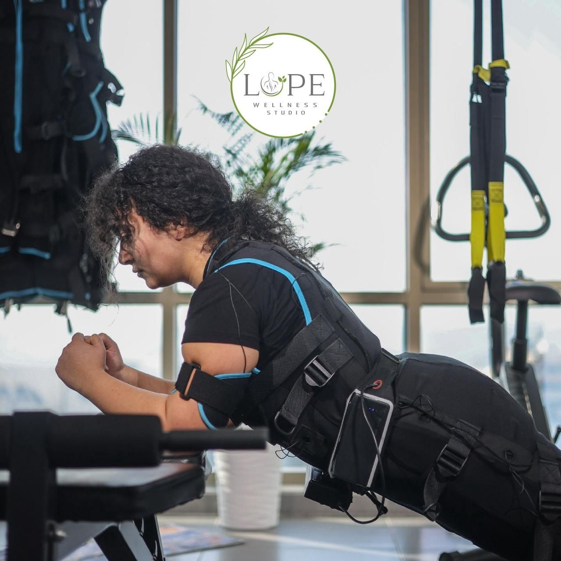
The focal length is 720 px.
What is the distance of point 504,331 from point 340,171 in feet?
3.60

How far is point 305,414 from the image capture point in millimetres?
1137

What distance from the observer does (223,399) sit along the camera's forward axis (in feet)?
3.44

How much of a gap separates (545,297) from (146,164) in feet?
5.12

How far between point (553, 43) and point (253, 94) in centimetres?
147

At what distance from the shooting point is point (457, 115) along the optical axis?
3.29 meters

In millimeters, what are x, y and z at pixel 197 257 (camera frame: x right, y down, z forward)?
(-149, -41, 1284)

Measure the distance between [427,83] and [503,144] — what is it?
1.05m

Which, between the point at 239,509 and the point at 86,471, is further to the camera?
the point at 239,509

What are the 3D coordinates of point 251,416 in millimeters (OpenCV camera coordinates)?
(-47, 221, 1168)

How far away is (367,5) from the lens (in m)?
3.34

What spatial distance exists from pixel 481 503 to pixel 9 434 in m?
0.79

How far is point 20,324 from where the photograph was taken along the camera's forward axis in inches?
127

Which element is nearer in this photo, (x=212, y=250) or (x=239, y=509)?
(x=212, y=250)

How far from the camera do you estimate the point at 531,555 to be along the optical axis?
1175 millimetres

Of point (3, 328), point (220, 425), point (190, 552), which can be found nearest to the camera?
point (220, 425)

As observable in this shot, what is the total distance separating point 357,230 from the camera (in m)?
3.30

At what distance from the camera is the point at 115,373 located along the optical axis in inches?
52.9

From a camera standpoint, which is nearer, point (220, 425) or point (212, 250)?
point (220, 425)

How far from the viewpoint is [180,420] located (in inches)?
40.5

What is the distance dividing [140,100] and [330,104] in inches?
37.6

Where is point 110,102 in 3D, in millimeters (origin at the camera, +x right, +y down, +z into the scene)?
(-668, -699, 2814)

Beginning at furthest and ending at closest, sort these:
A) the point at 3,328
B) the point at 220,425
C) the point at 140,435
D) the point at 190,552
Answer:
the point at 3,328 > the point at 190,552 > the point at 220,425 > the point at 140,435
